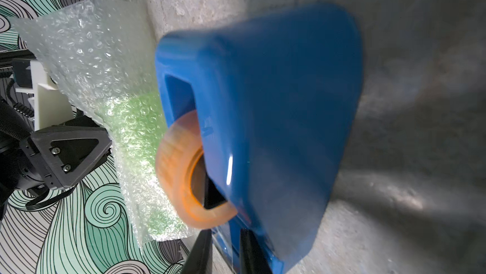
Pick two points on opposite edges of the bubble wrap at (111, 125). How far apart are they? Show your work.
True size ≈ 24.4 cm
Endpoints: (74, 3), (146, 241)
Apparent size = √((146 − 74)² + (241 − 3)²) = 249 px
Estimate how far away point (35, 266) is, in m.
0.595
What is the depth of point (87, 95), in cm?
16.9
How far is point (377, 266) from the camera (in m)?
0.075
